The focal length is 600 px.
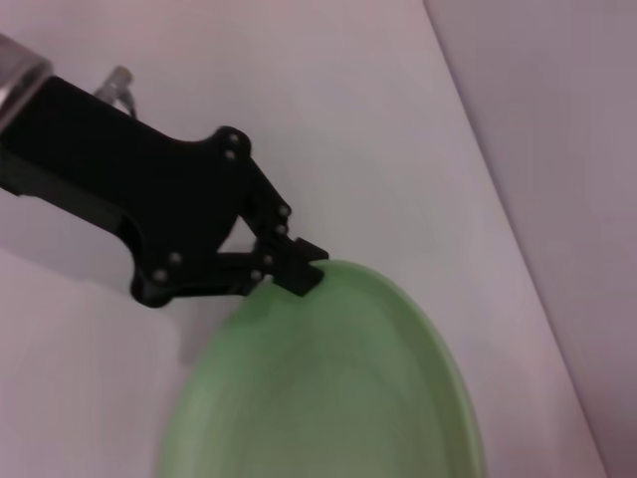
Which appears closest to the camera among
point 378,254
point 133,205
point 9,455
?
point 133,205

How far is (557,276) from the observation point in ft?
1.71

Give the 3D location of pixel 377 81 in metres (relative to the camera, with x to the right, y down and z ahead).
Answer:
(0.048, -0.146, 0.554)

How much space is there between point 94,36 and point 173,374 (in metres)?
0.26

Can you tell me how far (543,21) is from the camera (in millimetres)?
505

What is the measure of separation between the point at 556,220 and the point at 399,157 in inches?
5.64

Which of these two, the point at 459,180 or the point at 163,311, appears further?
the point at 459,180

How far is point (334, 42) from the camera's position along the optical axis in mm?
553

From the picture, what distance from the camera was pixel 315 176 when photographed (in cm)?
47.5

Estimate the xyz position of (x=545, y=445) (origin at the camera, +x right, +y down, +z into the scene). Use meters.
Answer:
(0.166, 0.154, 0.458)

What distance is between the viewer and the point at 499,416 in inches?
17.72

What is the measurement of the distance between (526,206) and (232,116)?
10.66 inches

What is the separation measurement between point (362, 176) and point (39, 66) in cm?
30.3

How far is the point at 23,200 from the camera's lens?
1.228 ft

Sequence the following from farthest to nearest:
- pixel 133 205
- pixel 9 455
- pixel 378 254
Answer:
1. pixel 378 254
2. pixel 9 455
3. pixel 133 205

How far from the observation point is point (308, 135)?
491mm

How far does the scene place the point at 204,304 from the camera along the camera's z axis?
0.39 metres

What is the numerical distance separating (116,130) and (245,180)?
5.3cm

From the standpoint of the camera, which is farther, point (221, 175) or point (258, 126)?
point (258, 126)

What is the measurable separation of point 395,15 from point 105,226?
18.08 inches

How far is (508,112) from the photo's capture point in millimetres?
549

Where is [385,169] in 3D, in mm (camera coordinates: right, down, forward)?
(51, -60, 510)

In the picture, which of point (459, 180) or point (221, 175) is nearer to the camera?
point (221, 175)
